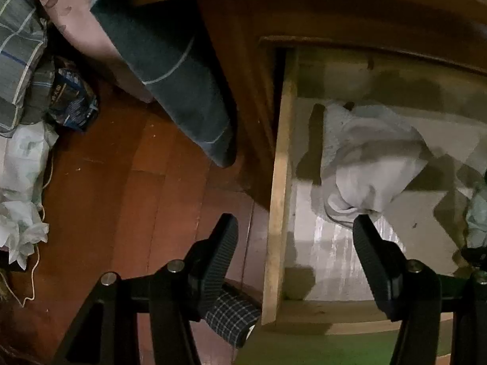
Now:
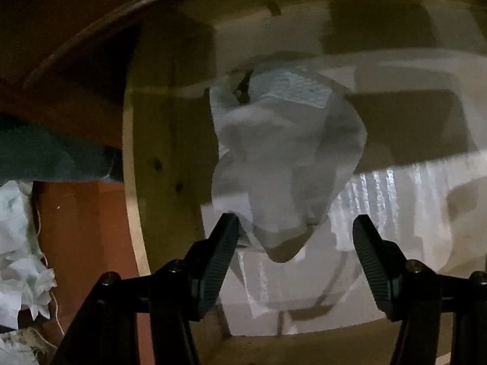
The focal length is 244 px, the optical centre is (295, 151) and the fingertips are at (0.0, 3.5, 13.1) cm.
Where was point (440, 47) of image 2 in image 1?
[472, 117]
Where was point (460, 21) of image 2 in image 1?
[486, 101]
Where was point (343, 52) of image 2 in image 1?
[412, 106]
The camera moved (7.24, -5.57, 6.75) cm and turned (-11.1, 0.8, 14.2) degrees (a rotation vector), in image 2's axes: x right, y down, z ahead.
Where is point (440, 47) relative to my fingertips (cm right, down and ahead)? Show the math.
Same point in image 1: (472, 117)
Lens distortion: too large to triangulate
Depth by eye ≈ 17.4 cm
Right of the camera ≈ 12.9 cm
Down from the camera ≈ -9.3 cm
From the fingertips = (right, down, depth) - fingertips = (12.9, -9.3, 17.4) - (0.0, 3.5, 13.1) = (12.9, -12.8, 4.3) cm
Between the fingers? no
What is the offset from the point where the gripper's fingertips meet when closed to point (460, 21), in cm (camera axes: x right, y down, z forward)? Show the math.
Same point in image 1: (486, 101)
Lens distortion: large, but it has little effect on this depth
Corrected for the turn = (486, 101) rotated by (11.1, -0.8, -14.2) degrees = (470, 1)
Shift in y = 1 - 21 = -20 px
Pixels from centre = 1 - 151 = -150 px
Depth = (focal length * move down - pixels from centre * move ahead) / shift = (244 * (-5.57) - (-150) * 6.75) / (-20) = (-1359.08 - (-1012.5)) / (-20) = -346.58 / (-20) = 17.3 cm
Right of the camera ≈ 16.2 cm
Down from the camera ≈ -12.9 cm
From the fingertips = (right, down, depth) - fingertips = (16.2, -12.9, 17.3) - (0.0, 3.5, 13.1) = (16.2, -16.4, 4.2) cm
Between the fingers? no
